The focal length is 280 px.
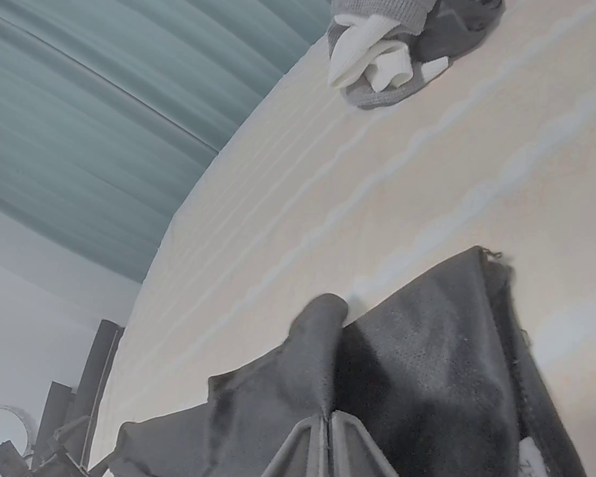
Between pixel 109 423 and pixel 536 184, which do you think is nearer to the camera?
pixel 536 184

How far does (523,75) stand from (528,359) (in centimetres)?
17.6

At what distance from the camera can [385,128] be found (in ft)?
0.758

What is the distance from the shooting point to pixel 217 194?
73.0cm

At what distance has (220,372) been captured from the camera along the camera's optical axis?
0.240m

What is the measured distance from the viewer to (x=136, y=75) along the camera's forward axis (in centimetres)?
130.8

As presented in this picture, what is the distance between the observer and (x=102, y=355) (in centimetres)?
190.7

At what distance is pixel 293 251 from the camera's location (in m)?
0.244

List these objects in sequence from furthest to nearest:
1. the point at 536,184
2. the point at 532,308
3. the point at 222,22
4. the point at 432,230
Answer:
the point at 222,22, the point at 432,230, the point at 536,184, the point at 532,308

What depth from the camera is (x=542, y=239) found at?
90 mm

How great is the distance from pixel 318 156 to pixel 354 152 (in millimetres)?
72

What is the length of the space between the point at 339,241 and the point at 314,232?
40mm

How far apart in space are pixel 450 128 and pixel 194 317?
38.1 centimetres

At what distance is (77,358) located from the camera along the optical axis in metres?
1.819

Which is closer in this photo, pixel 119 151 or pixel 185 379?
pixel 185 379

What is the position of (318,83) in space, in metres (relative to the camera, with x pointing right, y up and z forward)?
(0.037, 0.309, 0.526)

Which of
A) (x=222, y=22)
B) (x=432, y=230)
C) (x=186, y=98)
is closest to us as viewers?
(x=432, y=230)

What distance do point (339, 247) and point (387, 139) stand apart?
0.102m

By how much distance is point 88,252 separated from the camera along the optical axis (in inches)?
82.92

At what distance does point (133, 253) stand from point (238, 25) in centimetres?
183.2

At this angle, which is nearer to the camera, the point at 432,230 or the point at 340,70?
the point at 432,230

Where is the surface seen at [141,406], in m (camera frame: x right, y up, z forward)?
(-0.291, -0.293, 0.415)

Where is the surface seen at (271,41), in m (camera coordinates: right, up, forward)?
(-0.145, 0.979, 1.255)
